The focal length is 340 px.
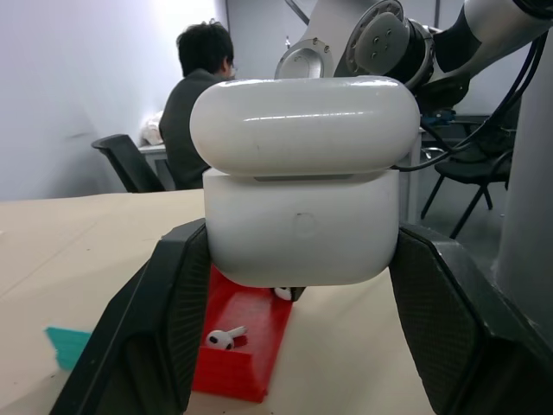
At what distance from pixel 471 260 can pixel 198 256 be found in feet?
0.198

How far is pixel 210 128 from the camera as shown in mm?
77

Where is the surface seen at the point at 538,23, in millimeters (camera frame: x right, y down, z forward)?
(187, -133, 240)

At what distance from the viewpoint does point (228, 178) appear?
8.4 centimetres

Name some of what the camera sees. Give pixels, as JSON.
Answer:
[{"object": "seated person", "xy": [180, 130]}]

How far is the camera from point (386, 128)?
0.075 metres

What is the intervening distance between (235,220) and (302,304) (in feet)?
0.802

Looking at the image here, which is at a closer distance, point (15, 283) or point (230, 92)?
point (230, 92)

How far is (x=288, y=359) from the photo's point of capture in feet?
0.817

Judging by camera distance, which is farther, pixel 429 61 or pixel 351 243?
pixel 429 61

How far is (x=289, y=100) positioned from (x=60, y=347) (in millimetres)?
266

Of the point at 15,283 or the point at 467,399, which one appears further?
the point at 15,283

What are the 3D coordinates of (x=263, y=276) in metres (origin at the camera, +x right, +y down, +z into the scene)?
(-0.003, 0.017, 0.088)

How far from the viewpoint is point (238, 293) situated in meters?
0.323

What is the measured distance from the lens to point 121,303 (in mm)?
64

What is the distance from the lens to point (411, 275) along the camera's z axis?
0.267 ft

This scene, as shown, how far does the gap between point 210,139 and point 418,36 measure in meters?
0.262

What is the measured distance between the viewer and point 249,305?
30.5cm
